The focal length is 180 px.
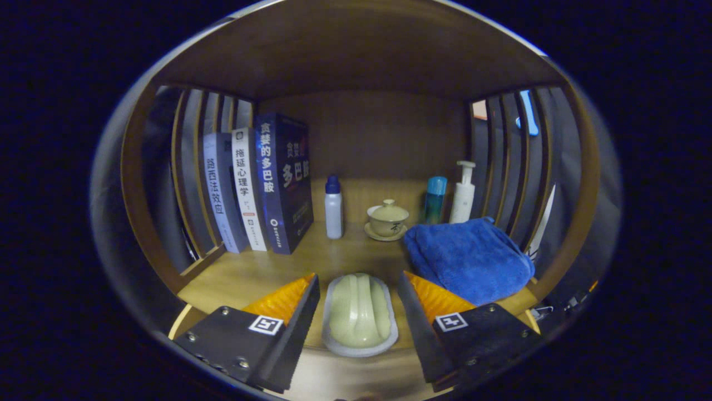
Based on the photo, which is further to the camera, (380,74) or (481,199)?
(481,199)

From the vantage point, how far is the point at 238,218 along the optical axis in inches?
11.10

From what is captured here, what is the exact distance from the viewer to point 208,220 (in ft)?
0.784

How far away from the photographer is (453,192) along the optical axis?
0.428 m

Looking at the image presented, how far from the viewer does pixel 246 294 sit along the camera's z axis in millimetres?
187

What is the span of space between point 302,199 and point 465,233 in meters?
0.319

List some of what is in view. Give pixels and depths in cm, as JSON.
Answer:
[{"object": "cleaning brush", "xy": [334, 335], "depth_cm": 11.9}, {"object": "beige lidded cup", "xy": [387, 218], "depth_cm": 32.5}, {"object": "shelf", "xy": [261, 273], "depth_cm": 23.8}, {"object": "bright blue towel", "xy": [469, 258], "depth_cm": 20.1}, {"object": "blue cap", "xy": [333, 186], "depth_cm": 33.7}, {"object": "white pump bottle", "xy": [463, 195], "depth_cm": 34.2}]

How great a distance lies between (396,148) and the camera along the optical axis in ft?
1.309

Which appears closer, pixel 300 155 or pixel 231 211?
pixel 231 211

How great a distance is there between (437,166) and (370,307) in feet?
1.292

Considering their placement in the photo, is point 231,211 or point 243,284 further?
point 231,211

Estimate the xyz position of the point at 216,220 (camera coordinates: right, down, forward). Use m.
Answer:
(-0.263, 0.026, 0.256)

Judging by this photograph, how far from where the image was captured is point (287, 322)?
0.233ft

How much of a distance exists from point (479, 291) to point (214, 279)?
36.8 cm

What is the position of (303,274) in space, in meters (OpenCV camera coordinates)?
(-0.084, 0.115, 0.249)

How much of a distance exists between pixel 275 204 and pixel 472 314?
0.289 meters

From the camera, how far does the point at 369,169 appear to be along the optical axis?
41.7 cm

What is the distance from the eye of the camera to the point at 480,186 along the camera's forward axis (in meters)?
0.344
